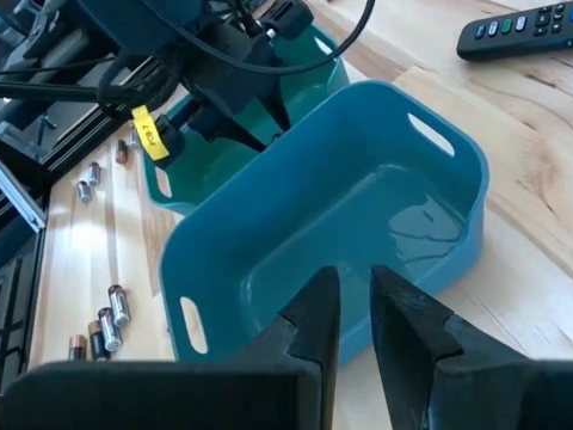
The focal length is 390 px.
<question>Taking 100 centimetres as the threshold, is the spot at 91,91 beyond it from the camera? Answer in JSON.</question>
<answer>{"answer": false}</answer>
<question>Tell which is farther away: the spot at 347,302 or the spot at 270,271. Answer in JSON.</question>
<answer>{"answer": "spot at 270,271"}</answer>
<question>Estimate the camera's range to the spot at 515,43. Use cm. Round it. Answer in JSON.</question>
<answer>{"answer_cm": 29}</answer>
<question>ok so the spot at 396,188 and the spot at 437,48, which one is further away from the camera in this shot
Answer in JSON.</question>
<answer>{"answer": "spot at 437,48"}</answer>
<question>Distance of the spot at 202,314 from the lens (cm)? Round it. Answer in JSON.</question>
<answer>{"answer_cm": 28}</answer>
<question>Taking depth into account, what's the distance between the spot at 515,43 and the spot at 396,188 (cm)? Round it. Answer in JSON.</question>
<answer>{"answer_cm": 15}</answer>
